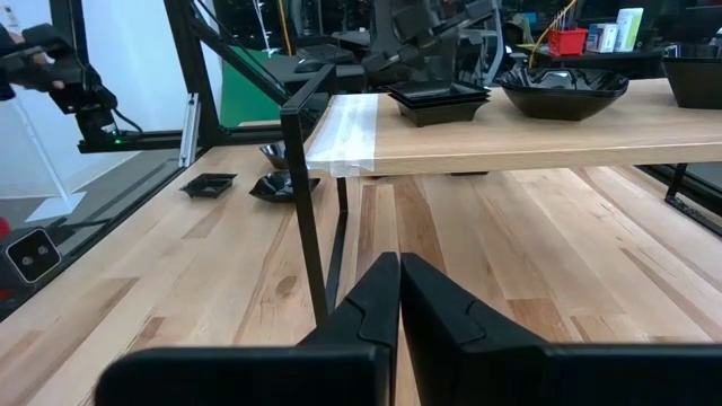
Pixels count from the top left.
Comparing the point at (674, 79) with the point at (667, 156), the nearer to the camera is the point at (667, 156).
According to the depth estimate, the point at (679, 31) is 260.4 cm from the camera.
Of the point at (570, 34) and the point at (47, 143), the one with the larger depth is the point at (570, 34).
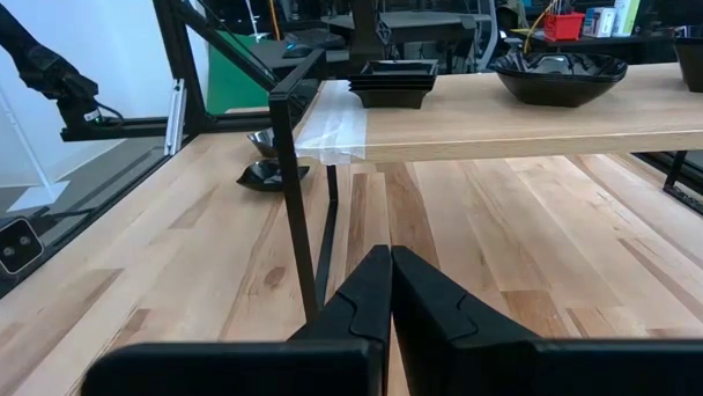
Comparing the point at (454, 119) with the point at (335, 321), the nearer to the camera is the point at (335, 321).
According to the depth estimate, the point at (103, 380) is 3.6 cm from the camera.
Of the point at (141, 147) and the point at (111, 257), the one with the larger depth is the point at (141, 147).
